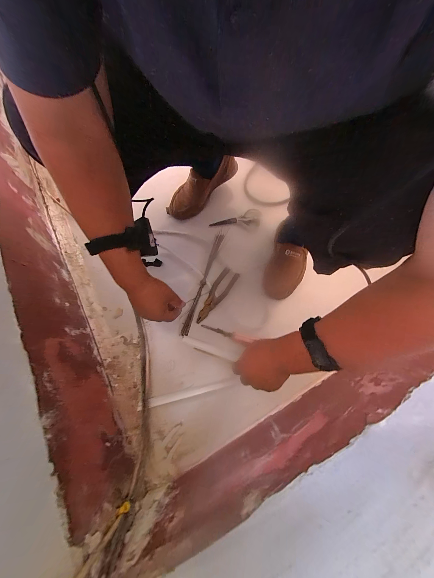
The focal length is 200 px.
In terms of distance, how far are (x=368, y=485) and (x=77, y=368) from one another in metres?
0.45

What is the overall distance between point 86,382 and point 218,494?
0.30 metres

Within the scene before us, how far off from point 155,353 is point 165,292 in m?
0.17

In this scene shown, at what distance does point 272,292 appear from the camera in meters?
0.53

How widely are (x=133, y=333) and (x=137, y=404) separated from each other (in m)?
0.16

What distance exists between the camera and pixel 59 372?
33.1cm

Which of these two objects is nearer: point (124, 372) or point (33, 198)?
point (124, 372)

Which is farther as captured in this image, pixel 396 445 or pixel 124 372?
pixel 124 372

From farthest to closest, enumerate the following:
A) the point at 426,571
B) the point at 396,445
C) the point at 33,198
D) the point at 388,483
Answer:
the point at 33,198, the point at 396,445, the point at 388,483, the point at 426,571

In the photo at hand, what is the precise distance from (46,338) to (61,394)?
100mm

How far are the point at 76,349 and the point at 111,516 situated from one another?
0.27 m

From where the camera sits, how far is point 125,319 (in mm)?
503

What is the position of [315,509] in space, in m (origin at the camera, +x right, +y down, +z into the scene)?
(0.096, 0.216, 0.194)

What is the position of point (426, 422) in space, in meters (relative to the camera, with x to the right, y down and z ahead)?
(0.226, 0.144, 0.214)

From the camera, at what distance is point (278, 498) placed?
0.23 meters

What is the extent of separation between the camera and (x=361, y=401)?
1.060 feet

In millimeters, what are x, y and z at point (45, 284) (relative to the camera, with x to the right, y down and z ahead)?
(-356, -9, 412)

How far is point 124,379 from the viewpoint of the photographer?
1.499 feet

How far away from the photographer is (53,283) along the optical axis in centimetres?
44.5

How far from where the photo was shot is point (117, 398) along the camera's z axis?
44.3 centimetres

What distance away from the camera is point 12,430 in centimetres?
40.0

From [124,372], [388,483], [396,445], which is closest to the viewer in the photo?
[388,483]

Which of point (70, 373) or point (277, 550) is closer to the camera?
point (277, 550)
